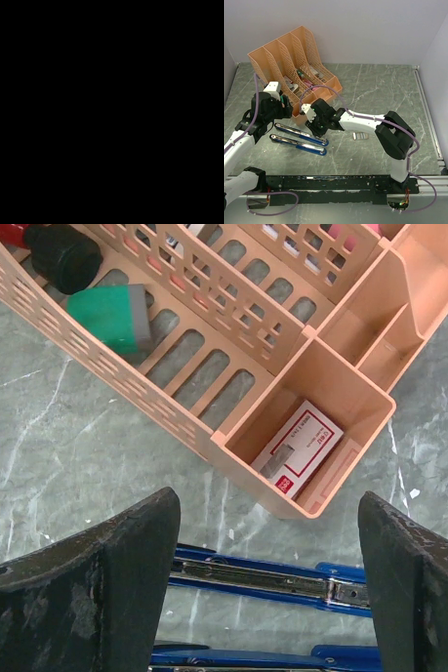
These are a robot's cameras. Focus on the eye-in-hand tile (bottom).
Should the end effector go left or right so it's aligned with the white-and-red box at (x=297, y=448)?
It's right for the white-and-red box at (x=297, y=448).
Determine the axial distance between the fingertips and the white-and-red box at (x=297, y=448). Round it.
Around 0.11 m forward.
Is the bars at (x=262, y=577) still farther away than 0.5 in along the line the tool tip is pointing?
Yes
